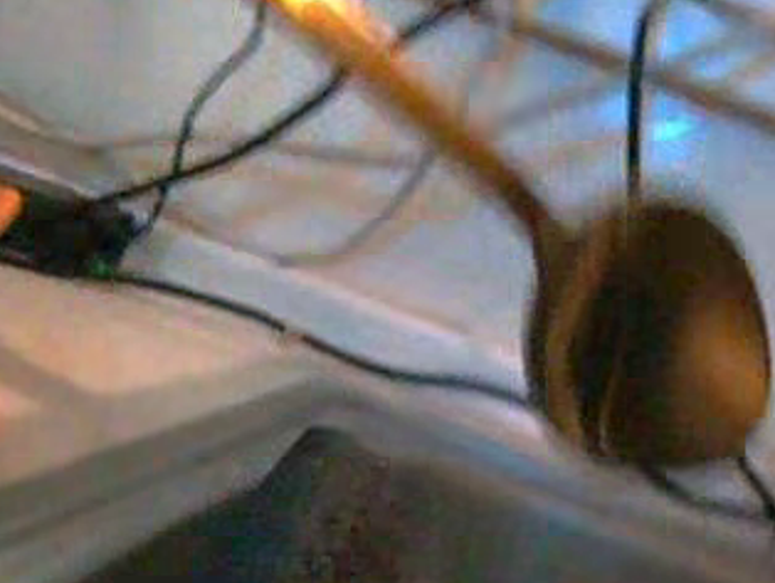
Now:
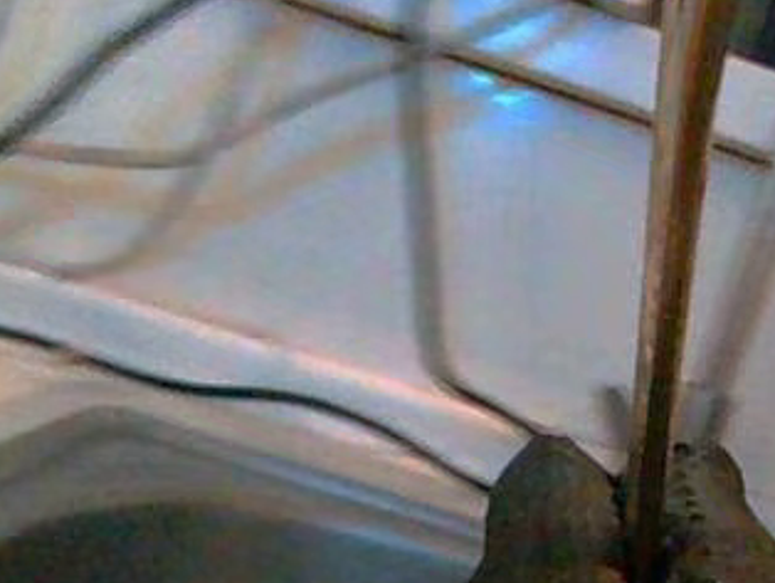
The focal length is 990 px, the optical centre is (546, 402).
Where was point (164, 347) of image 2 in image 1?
[371, 334]
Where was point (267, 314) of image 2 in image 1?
[467, 310]
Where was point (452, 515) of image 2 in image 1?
[632, 506]
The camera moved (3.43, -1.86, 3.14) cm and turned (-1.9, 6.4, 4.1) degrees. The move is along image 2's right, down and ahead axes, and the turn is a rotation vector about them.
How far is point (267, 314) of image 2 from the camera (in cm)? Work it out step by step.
In image 1: (467, 310)
Lens distortion: small
With the camera's turn undone = (467, 310) rotated by (1.9, -6.4, -4.1) degrees = (346, 285)
Parallax in x = 346 - 267 = 79 px
Pixels from centre = 346 - 546 = -200 px
Depth = (focal length × move right - pixels from centre × move ahead) / parallax = (990 × 3.43 - (-200) × 3.14) / 79 = (3395.7 - (-628)) / 79 = 4023.7 / 79 = 50.9 cm
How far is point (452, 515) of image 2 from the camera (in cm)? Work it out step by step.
In image 1: (632, 506)
Lens distortion: small
With the camera's turn undone = (632, 506) rotated by (1.9, -6.4, -4.1) degrees = (527, 470)
Parallax in x = 527 - 452 = 75 px
Pixels from centre = 527 - 546 = -19 px
Depth = (focal length × move right - pixels from centre × move ahead) / parallax = (990 × 3.43 - (-19) × 3.14) / 75 = (3395.7 - (-59.66)) / 75 = 3455.36 / 75 = 46.1 cm
